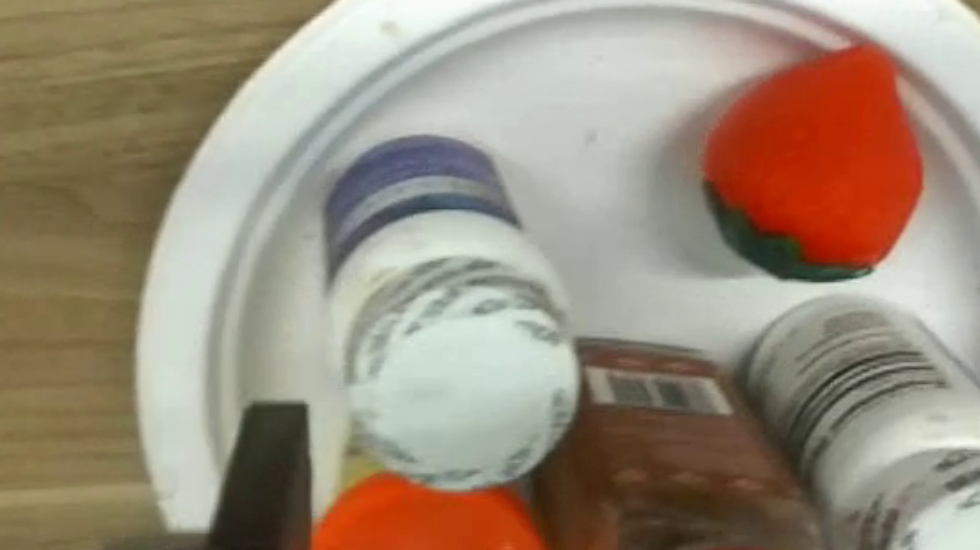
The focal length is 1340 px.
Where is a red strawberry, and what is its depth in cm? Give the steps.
Pixel: (820, 159)
Edge pixels: (709, 203), (917, 142)
Size in pixels = √((917 − 709)² + (203 − 142)²) = 217 px
Actual size ≈ 4.1 cm
Distance from the camera = focal length × actual size / size in pixels = 1340 × 4.1 / 217 = 25.3 cm
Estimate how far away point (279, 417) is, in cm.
14.7
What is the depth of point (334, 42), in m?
0.270
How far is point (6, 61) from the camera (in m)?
0.287
